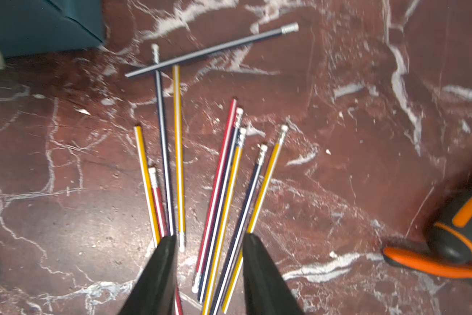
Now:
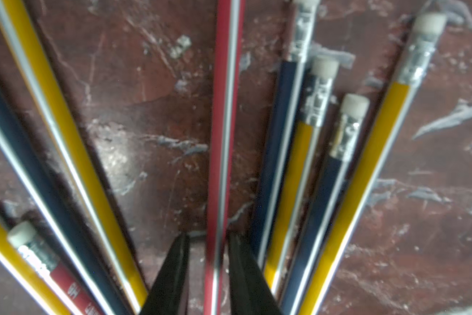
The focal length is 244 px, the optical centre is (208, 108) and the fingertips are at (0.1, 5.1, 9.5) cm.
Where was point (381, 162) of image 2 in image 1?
[271, 171]
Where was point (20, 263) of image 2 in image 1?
[148, 181]
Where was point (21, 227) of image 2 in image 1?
[153, 167]
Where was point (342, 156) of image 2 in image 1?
[259, 162]
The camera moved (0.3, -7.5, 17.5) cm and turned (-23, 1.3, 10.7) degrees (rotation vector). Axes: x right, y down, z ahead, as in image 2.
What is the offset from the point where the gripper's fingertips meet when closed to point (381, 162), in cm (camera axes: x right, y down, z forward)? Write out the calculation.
Match in image 1: (271, 171)
Lens distortion: small
Corrected for the turn = (271, 171) rotated by (23, -1.3, -10.7) degrees = (266, 60)
Parallax in x = 266 - 381 = -115 px
Pixels from centre = 266 - 208 = 58 px
Depth = (focal length · move right - pixels from centre · move ahead) / parallax = (244 · 0.3 - 58 · 17.5) / (-115) = (73.2 - 1015) / (-115) = -941.8 / (-115) = 8.2 cm
Right of the camera = (x - centre x) · depth / focal length = (381 - 208) · 8.2 / 244 = 5.8 cm
Down from the camera = (y - centre y) · depth / focal length = (162 - 108) · 8.2 / 244 = 1.8 cm
Offset = (right, down, depth) - fingertips = (5.8, 1.8, 8.2) - (0.1, 5.1, 9.5) = (5.7, -3.3, -1.3) cm
Between the fingers? no
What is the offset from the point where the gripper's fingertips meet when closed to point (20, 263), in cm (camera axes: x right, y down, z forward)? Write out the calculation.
Match in image 1: (148, 181)
Lens distortion: small
Corrected for the turn = (148, 181) rotated by (23, -1.3, -10.7) degrees = (150, 91)
Parallax in y = 91 - 263 = -172 px
Pixels from centre = 91 - 108 = -17 px
Depth = (focal length · move down - pixels from centre · move ahead) / parallax = (244 · (-7.5) - (-17) · 17.5) / (-172) = (-1830 - (-297.5)) / (-172) = -1532.5 / (-172) = 8.9 cm
Right of the camera ≈ -6.9 cm
Down from the camera ≈ 5.3 cm
Offset = (right, down, depth) - fingertips = (-6.9, 5.3, 8.9) - (0.1, 5.1, 9.5) = (-7.0, 0.2, -0.6) cm
Between the fingers? no
